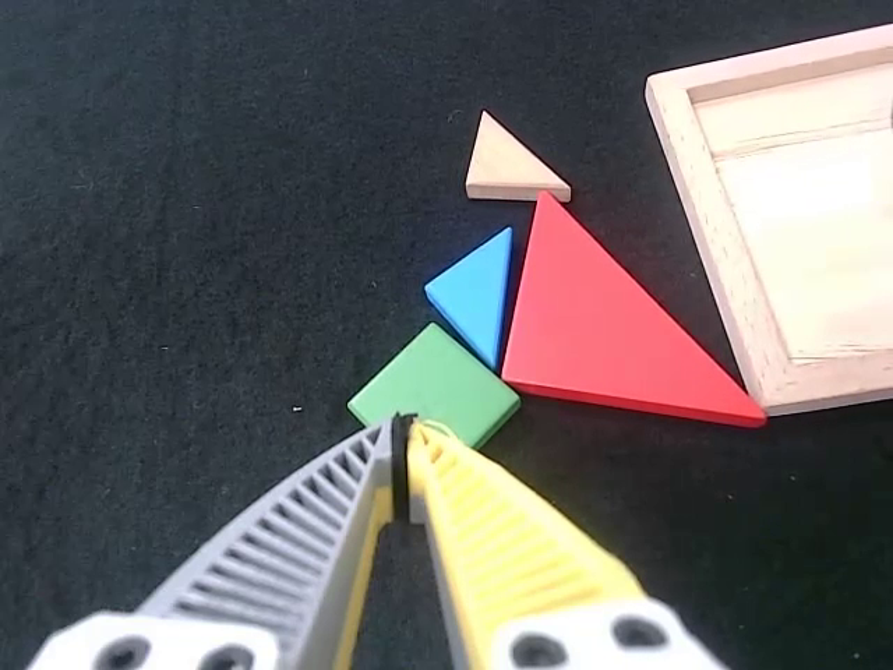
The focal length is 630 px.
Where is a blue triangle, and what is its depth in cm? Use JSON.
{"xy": [475, 292], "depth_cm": 18.0}
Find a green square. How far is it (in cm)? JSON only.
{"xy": [436, 390], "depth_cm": 16.9}
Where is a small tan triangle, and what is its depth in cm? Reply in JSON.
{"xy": [509, 159], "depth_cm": 20.2}
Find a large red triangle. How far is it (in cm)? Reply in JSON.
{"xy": [600, 337], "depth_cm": 16.8}
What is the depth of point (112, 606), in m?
0.171
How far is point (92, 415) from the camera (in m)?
0.199
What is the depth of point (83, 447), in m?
0.195
